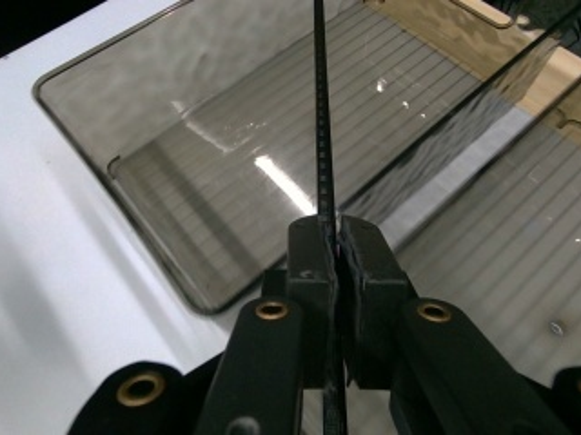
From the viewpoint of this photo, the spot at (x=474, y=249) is 22.7 cm away.
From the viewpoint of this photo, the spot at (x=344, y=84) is 28.6 cm away.
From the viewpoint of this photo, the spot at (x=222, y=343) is 21.4 cm away.
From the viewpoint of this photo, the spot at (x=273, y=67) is 29.5 cm away.
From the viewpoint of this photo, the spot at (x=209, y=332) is 21.8 cm away.
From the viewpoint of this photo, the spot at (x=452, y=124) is 18.9 cm away.
